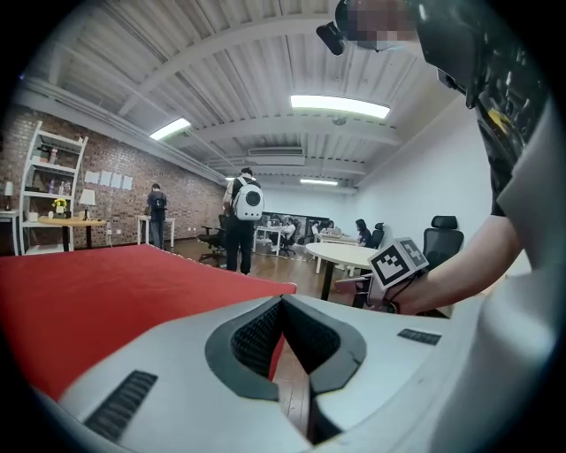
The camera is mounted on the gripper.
What distance separates the spot at <347, 184> from the camera?
(a) 15.3 feet
(b) 28.9 feet
-> a
How much more distant from the viewpoint is the spot at <310, 211> than the spot at <234, 117>?
(a) 15.4 feet
(b) 25.2 feet
(c) 9.4 feet
-> c
Please tell me whether the spot at <348, 221> or the spot at <212, 255> is farther from the camera.
(a) the spot at <212, 255>
(b) the spot at <348, 221>
-> b
